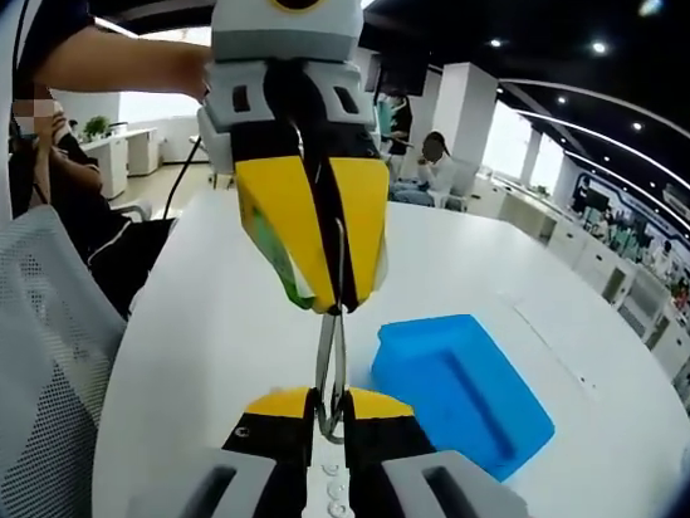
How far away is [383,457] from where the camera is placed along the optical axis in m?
0.060

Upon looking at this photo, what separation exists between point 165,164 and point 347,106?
4.740 m

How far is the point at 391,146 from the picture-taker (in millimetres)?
2238

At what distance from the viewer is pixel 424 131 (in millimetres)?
4028

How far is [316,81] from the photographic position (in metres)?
0.107

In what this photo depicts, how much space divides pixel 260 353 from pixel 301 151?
0.209 meters

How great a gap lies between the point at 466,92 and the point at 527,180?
2.622 meters

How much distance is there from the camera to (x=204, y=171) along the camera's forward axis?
10.766ft

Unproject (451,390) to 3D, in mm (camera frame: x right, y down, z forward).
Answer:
(113, 134, 236)

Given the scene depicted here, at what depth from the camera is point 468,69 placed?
293.4 centimetres

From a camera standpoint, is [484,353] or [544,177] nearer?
[484,353]

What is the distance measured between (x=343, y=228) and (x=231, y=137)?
0.050 meters

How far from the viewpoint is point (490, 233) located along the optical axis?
0.778 meters

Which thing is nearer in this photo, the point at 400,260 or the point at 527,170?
the point at 400,260

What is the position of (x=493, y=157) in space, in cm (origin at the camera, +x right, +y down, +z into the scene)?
(274.8, -188.4, 410.9)

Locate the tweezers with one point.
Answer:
[331, 363]

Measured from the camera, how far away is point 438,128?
12.424ft

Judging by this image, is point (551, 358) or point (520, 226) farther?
point (520, 226)
